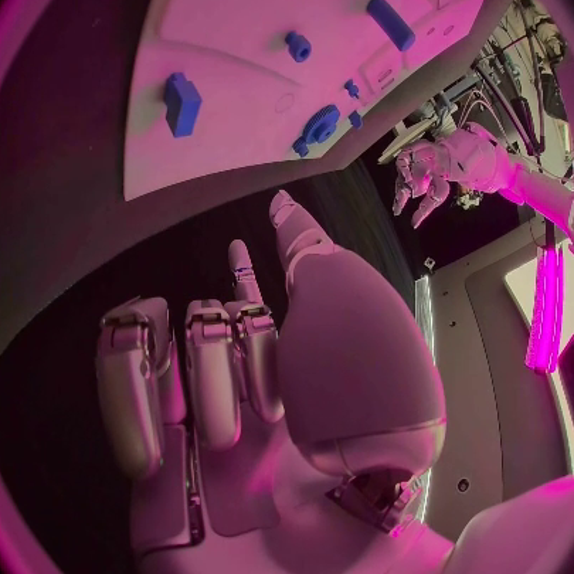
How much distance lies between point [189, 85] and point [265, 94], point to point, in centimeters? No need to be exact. around 8 centimeters
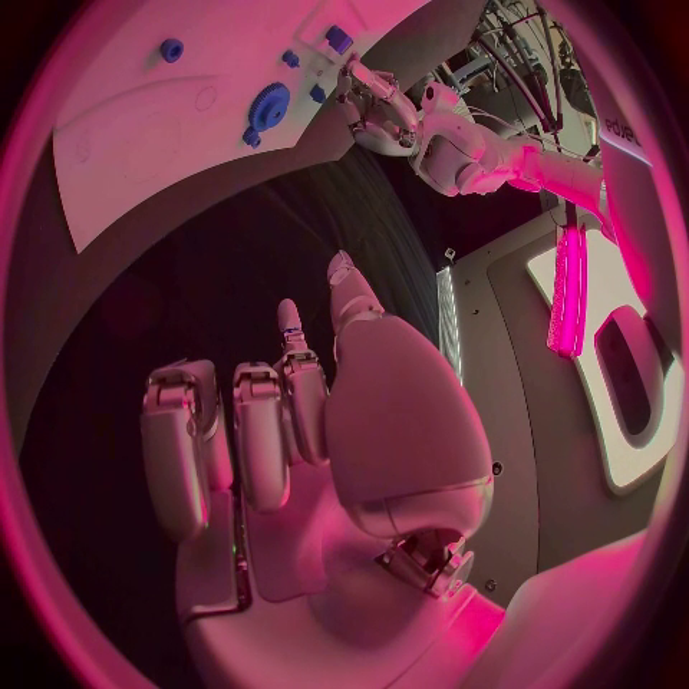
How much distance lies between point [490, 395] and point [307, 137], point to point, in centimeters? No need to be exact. around 163 centimeters
